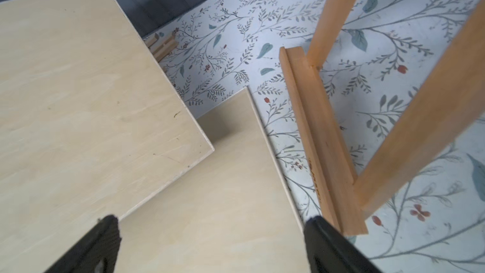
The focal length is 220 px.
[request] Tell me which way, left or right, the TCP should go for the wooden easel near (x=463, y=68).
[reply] right
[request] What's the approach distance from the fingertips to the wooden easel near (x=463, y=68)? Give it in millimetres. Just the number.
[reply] 12
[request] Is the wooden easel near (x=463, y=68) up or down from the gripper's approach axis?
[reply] up
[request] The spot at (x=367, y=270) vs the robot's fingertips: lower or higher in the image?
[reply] lower
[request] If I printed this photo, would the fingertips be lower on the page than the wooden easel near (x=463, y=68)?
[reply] yes
